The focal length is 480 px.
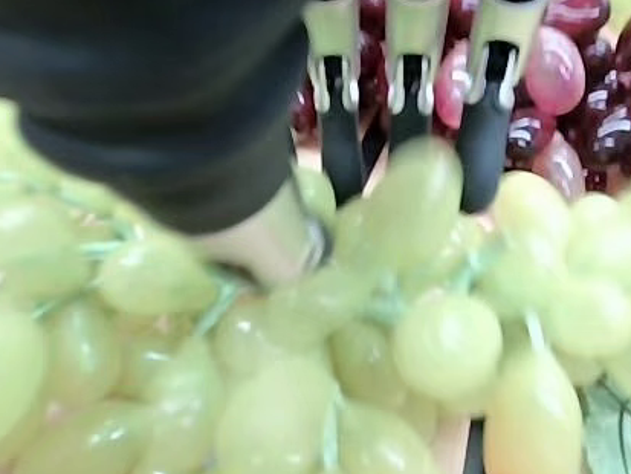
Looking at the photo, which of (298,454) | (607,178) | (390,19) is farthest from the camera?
(607,178)

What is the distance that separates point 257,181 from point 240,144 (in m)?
0.012

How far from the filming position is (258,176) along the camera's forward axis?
7.3cm

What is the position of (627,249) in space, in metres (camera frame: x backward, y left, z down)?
(-0.122, -0.082, 0.003)

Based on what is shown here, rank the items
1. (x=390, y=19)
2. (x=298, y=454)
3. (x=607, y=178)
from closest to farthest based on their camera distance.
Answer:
(x=298, y=454)
(x=390, y=19)
(x=607, y=178)

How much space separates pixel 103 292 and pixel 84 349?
14 millimetres

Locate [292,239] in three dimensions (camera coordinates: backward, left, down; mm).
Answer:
(-98, 5, 0)

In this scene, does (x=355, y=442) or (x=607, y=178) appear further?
(x=607, y=178)

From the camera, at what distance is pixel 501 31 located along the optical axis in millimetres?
108

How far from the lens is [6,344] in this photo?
0.363 feet

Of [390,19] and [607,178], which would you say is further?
[607,178]

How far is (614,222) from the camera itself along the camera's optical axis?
5.02 inches

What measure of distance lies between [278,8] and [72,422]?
11.1 centimetres

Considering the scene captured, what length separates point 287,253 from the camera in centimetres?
9.9

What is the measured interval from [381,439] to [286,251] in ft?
0.158

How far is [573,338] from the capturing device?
118 mm

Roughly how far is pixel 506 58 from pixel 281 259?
0.241 ft

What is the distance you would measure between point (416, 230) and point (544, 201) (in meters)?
0.045

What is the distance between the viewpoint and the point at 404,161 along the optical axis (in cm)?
11.9

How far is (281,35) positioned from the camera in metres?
0.060

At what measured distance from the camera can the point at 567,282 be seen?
0.122 m

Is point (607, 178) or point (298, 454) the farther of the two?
point (607, 178)

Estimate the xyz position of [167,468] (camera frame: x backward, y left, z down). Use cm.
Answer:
(-11.9, 3.4, 5.4)
